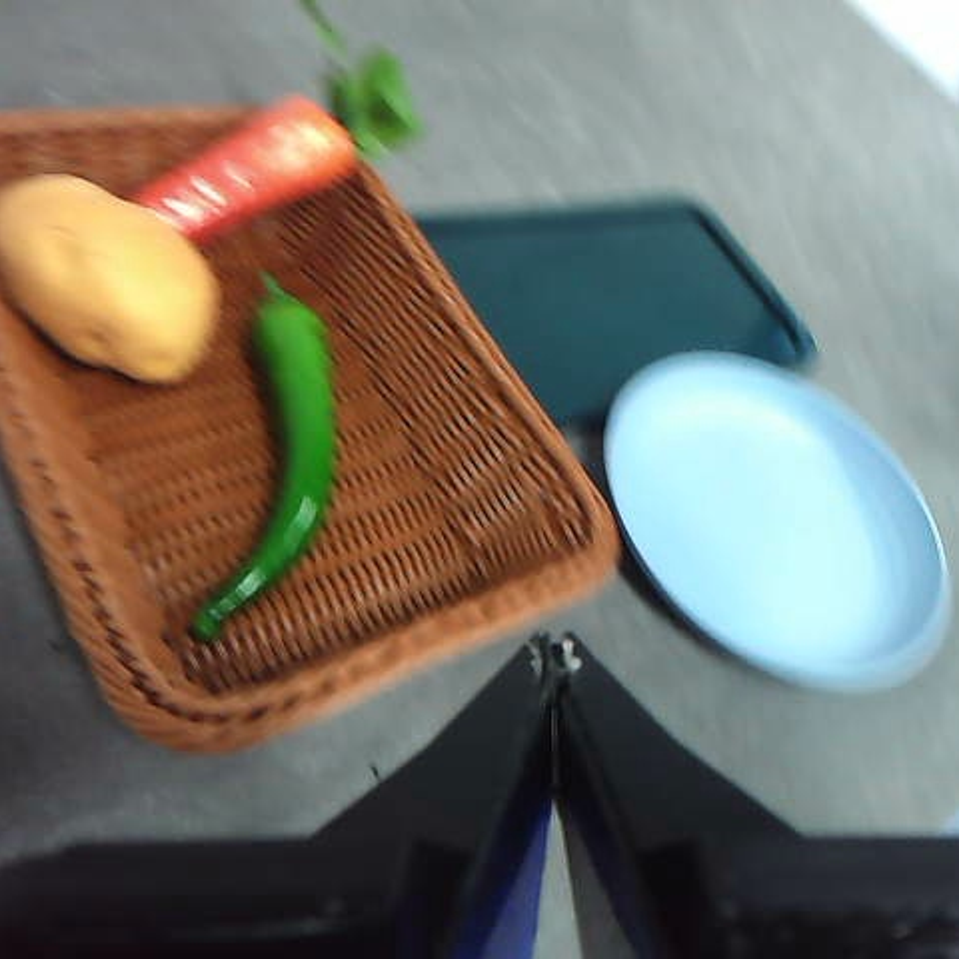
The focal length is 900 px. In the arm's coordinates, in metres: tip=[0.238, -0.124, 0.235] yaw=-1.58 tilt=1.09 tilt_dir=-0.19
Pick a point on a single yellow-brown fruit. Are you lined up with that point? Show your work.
Single yellow-brown fruit: pixel (102, 274)
Where the gripper would land if lowered vertically: below the image
Error right in the image ≈ -0.132 m
Error up in the image ≈ 0.221 m
Image right, in the arm's axes = (cos(yaw), sin(yaw)) = (cos(-1.58), sin(-1.58)) = (-0.009, -1.000)
Image up, in the arm's axes = (-sin(yaw), cos(yaw)) = (1.000, -0.009)
Move = error right × image right + error up × image up = -0.132 × (-0.009, -1.000) + 0.221 × (1.000, -0.009) = (0.222, 0.130) m
New position = tip + move = (0.238, -0.124) + (0.222, 0.130) = (0.460, 0.006) m
Length of the move = √(0.222² + 0.130²) = 0.257 m
Lined up (within 0.02 m)? 0.257 ≥ 0.02, so no
